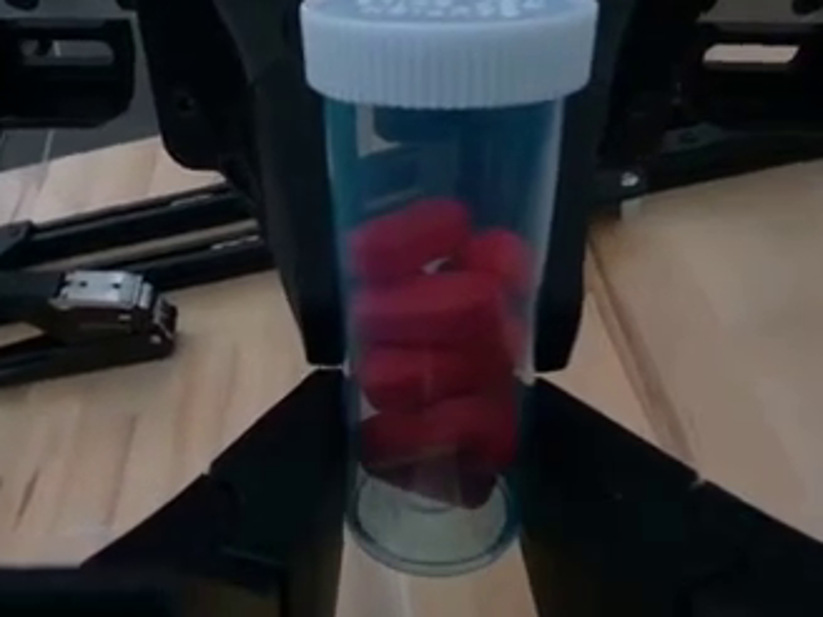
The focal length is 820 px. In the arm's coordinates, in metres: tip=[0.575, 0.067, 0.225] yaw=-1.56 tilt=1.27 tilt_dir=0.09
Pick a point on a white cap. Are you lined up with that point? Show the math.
White cap: at (457, 41)
Where the gripper would land if lowered straight down: (442, 420)
Error right in the image ≈ 0.012 m
Error up in the image ≈ -0.008 m, after correcting for the viewing angle (in raw pixels, the point is above the landing spot)
Image right, in the arm's axes = (cos(yaw), sin(yaw)) = (cos(-1.56), sin(-1.56)) = (0.011, -1.000)
Image up, in the arm's axes = (-sin(yaw), cos(yaw)) = (1.000, 0.011)
Move = error right × image right + error up × image up = 0.012 × (0.011, -1.000) + (-0.008) × (1.000, 0.011) = (-0.008, -0.012) m
Goal = tip + move = (0.575, 0.067) + (-0.008, -0.012) = (0.567, 0.055) m
Distance to move = √((-0.008)² + (-0.012)²) = 0.014 m
Lined up (within 0.02 m)? 0.014 < 0.02, so yes
